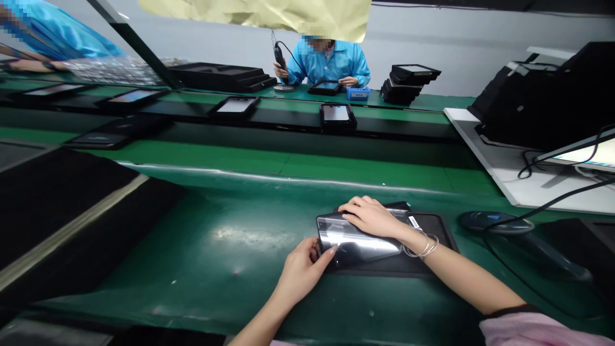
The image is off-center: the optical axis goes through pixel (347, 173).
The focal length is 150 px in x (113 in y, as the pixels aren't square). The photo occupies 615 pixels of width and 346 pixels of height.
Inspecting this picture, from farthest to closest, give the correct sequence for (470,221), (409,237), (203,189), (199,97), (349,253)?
(199,97), (203,189), (470,221), (349,253), (409,237)

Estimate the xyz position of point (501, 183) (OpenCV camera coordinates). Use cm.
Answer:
(45.1, 3.9, 44.6)

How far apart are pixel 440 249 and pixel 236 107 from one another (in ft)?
3.227

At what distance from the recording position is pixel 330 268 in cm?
28.2

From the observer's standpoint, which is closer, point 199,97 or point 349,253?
point 349,253

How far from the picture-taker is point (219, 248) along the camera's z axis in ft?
1.007

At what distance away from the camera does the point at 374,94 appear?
97.9cm

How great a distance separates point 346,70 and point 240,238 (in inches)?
48.32

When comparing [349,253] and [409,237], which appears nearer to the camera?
[409,237]

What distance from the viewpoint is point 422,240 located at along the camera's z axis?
9.90 inches

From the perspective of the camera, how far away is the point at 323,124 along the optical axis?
63.6 cm

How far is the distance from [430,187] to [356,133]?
0.381m

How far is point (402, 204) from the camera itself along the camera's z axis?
0.360 m

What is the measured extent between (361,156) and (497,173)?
42.6 cm

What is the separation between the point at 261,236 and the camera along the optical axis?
0.320m

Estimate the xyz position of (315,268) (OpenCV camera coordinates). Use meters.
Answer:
(-0.050, 0.196, 0.238)

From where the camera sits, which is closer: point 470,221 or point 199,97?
point 470,221

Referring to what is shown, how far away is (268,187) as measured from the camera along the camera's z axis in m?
0.400

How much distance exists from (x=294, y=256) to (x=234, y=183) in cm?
29.7

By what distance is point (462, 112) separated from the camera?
76.7 cm

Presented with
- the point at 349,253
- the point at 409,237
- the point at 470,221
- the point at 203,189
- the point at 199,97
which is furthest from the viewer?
the point at 199,97

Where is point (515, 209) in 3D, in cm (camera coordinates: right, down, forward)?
(44.3, 12.6, 40.0)

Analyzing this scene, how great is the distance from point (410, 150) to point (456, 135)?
27.1 cm
